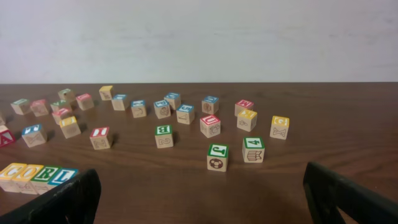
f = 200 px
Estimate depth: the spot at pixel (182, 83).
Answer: Its depth is about 62.6 centimetres.
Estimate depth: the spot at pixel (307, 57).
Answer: Its depth is about 55.9 centimetres.
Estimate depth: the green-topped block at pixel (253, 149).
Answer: Its depth is about 31.7 centimetres.
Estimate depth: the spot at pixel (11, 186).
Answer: Its depth is about 29.5 centimetres.
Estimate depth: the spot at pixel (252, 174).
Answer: Its depth is about 31.0 centimetres.
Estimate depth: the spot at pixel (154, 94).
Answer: Its depth is about 57.0 centimetres.
